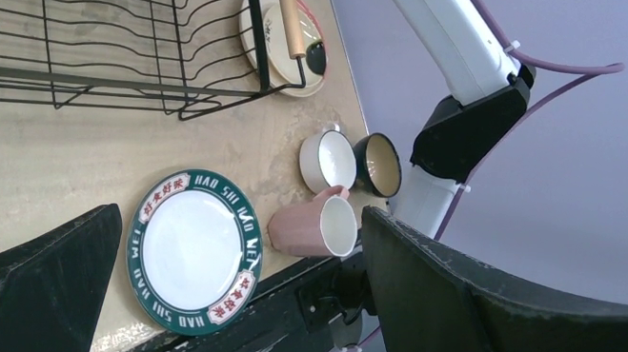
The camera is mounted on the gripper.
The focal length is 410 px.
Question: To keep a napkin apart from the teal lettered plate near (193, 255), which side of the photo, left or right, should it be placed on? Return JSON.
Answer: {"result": "right"}

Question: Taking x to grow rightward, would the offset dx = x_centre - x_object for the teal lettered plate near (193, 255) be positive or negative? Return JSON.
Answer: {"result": "positive"}

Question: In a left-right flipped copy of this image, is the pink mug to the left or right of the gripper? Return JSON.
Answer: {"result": "left"}

